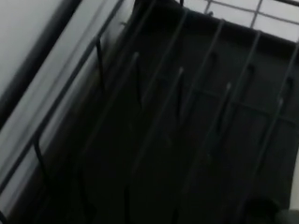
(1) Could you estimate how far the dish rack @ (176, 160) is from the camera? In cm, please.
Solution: 41.2 centimeters
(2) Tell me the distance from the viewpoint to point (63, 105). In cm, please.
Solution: 41.4 centimeters
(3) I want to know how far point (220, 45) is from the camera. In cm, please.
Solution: 46.8 centimeters
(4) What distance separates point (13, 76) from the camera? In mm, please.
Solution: 323 millimeters
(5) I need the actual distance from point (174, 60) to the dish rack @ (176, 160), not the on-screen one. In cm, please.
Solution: 9.0 centimeters
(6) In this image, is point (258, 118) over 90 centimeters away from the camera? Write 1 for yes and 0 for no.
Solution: 0
